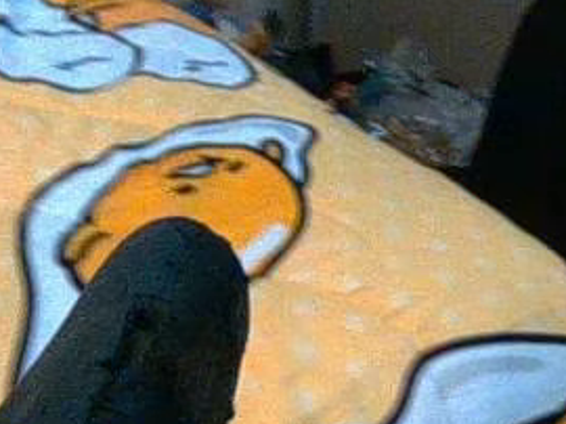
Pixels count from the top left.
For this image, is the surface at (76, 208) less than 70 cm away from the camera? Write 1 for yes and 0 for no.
1
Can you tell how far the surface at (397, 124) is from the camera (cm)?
120.2 cm
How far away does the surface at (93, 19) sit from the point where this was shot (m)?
0.699 m
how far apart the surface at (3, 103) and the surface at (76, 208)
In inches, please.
5.4 in
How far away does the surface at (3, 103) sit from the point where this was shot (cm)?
56.4 cm
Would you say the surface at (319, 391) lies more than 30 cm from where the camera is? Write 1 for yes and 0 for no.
1
